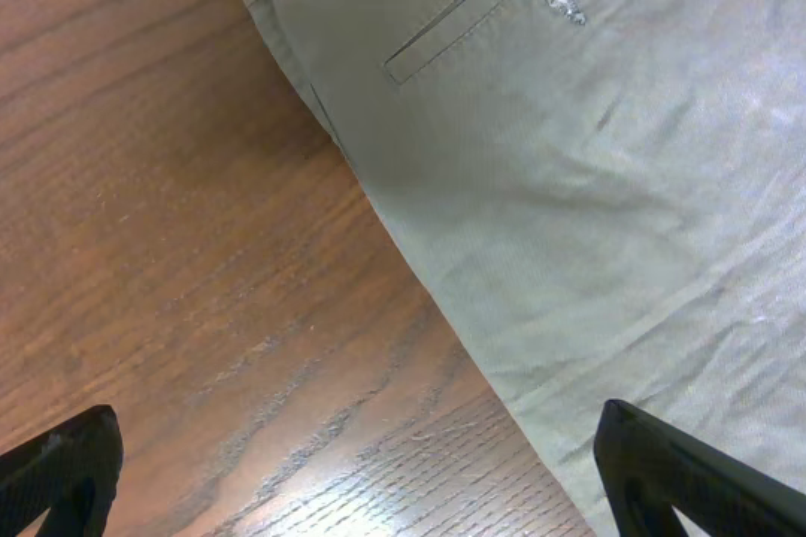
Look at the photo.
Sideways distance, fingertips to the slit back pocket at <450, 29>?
3.7 centimeters right or so.
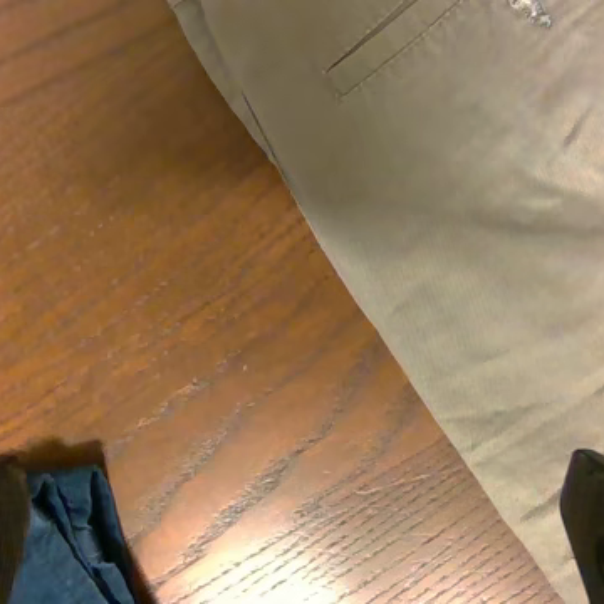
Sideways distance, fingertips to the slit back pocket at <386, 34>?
3.3 centimeters right or so.
